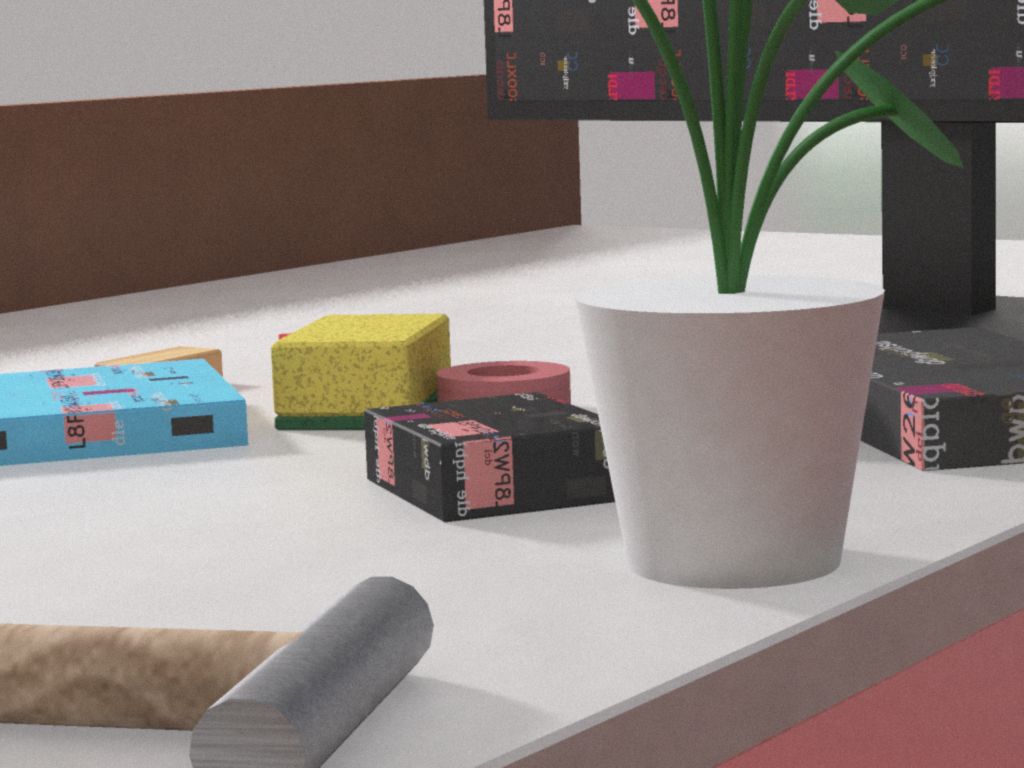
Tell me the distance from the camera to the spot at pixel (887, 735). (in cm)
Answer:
About 335.9 cm.
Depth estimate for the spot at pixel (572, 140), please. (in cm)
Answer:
About 188.8 cm.
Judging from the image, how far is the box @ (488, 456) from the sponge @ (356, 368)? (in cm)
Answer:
About 18.9 cm.
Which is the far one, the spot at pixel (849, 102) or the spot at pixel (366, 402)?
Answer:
The spot at pixel (849, 102).
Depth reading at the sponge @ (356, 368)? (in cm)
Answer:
About 96.6 cm.
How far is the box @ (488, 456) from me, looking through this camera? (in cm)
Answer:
About 78.9 cm.
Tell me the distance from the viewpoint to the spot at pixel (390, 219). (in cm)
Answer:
About 171.2 cm.
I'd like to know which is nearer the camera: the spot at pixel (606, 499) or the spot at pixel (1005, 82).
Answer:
The spot at pixel (606, 499).
